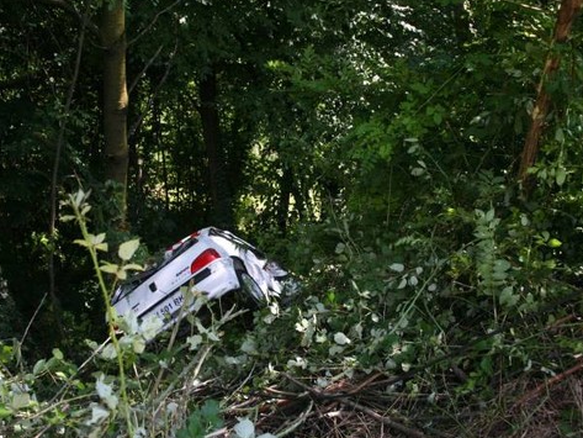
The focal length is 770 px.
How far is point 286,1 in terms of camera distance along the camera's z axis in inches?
357

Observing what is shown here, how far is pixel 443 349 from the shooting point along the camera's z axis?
3.10m

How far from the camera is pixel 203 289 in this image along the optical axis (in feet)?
22.1

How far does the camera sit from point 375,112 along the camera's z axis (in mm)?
4123

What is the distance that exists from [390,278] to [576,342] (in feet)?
3.02

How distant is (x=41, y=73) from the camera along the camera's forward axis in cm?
976

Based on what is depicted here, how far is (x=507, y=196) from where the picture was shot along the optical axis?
3.47m

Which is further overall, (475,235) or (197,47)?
(197,47)

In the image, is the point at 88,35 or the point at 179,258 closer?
the point at 179,258

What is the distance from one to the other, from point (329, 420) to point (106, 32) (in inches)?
272

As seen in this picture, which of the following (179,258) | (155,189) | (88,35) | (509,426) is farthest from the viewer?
(155,189)

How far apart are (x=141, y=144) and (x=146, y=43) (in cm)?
405

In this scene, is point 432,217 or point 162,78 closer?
point 432,217

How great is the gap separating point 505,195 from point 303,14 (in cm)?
609

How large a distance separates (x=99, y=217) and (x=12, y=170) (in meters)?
1.85

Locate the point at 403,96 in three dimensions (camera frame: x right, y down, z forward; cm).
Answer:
(59, -64, 405)

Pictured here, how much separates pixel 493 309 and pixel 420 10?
15.5 ft

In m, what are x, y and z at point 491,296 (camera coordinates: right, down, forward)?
(0.84, 0.33, 3.25)

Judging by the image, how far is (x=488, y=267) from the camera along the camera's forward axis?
121 inches

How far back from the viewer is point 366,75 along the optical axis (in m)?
4.26

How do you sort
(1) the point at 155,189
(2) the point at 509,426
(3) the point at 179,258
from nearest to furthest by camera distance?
(2) the point at 509,426, (3) the point at 179,258, (1) the point at 155,189

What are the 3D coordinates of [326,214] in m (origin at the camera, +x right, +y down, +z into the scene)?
(0.23, -0.03, 5.03)

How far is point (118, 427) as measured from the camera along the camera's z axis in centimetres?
248
